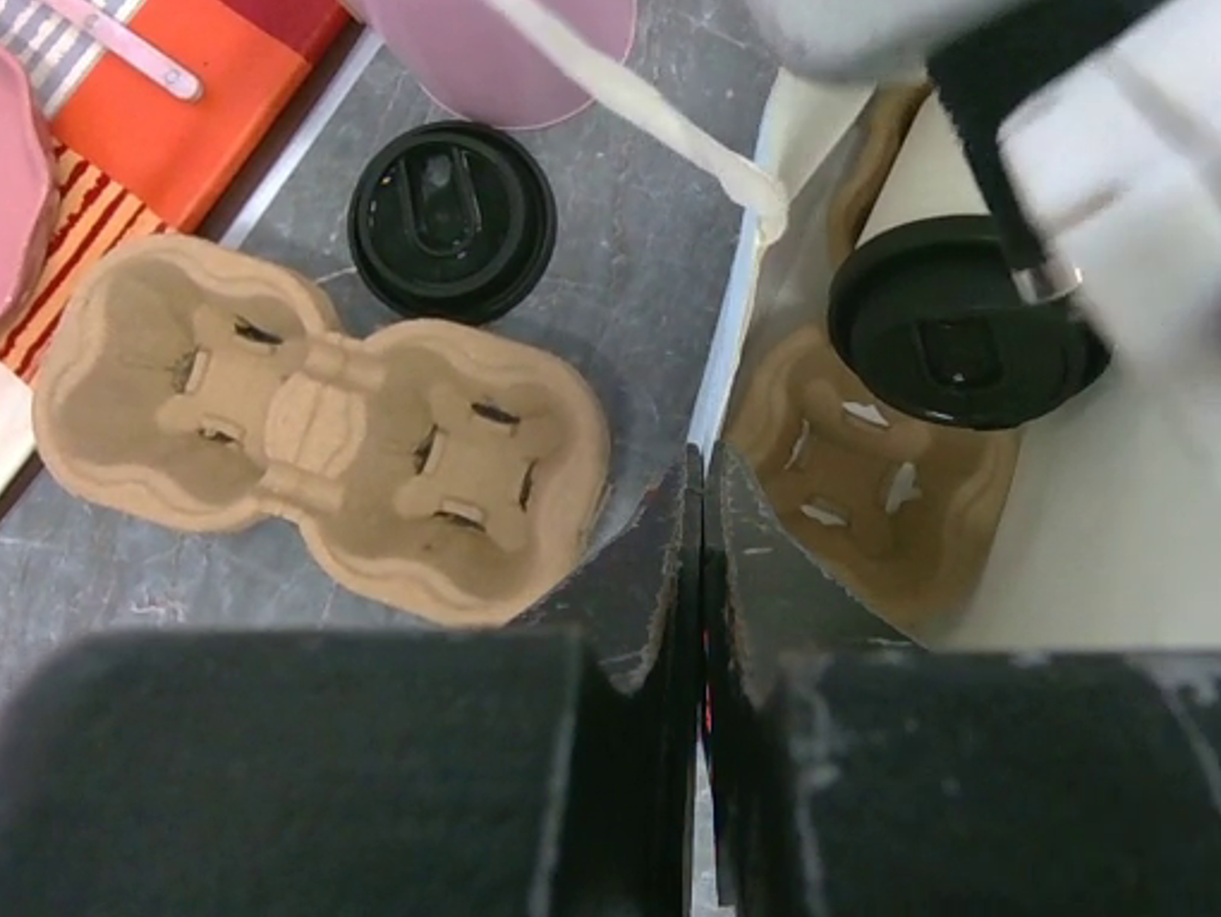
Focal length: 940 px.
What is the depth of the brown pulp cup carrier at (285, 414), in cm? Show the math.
Actual span: about 21.4 cm
Edges: (58, 335), (591, 521)
Span in pixels = sqrt((591 - 58)^2 + (521 - 335)^2) = 565 px
Depth = focal length * actual span / span in pixels = 940 * 21.4 / 565 = 35.6 cm
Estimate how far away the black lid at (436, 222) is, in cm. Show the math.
Actual span: about 8.4 cm
Edges: (350, 222), (554, 222)
Span in pixels = 554 - 350 = 204 px
Depth = focal length * actual span / span in pixels = 940 * 8.4 / 204 = 38.7 cm
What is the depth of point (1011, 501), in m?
0.34
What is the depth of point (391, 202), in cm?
39.5
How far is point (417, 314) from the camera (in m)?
0.39
